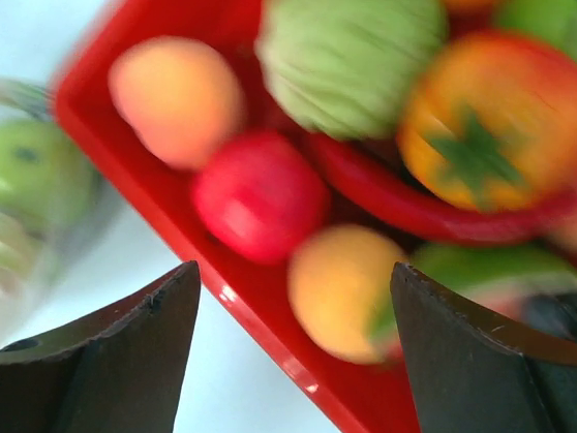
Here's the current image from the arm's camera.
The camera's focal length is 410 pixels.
> what's the gap in depth from the ribbed green cabbage located at <351, 51> to the spot at <392, 390>
Answer in centimeters.
Around 6.3 cm, I think.
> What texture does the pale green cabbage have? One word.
Ribbed
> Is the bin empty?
No, it has several toy fruits and vegetables in it.
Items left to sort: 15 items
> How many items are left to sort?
15 items
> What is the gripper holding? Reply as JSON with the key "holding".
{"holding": null}
> depth check: the spot at <306, 161> vs the spot at <496, 169>, which is farther
The more distant is the spot at <306, 161>.
